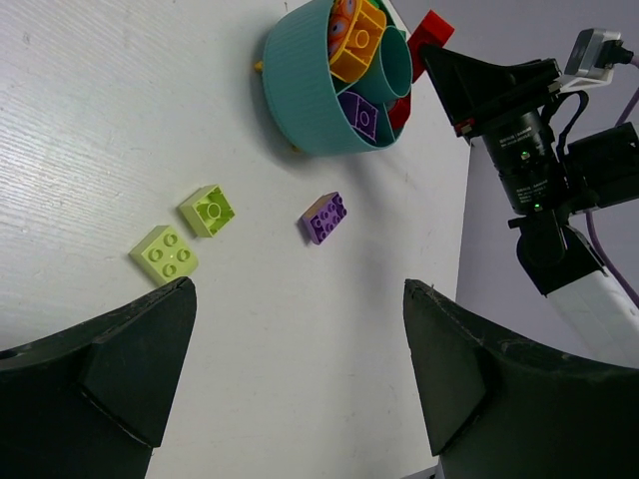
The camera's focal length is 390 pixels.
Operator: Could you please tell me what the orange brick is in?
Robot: The teal container.
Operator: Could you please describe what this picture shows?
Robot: A wrist camera looks down at a pale tabletop with a few toy bricks lying on it and a teal container holding more of them, while another robot arm reaches in from the right.
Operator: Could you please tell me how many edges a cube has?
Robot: A cube has twelve edges.
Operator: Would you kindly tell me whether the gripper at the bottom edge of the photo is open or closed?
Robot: It is open.
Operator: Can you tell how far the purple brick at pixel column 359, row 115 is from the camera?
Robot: 36.0 centimetres
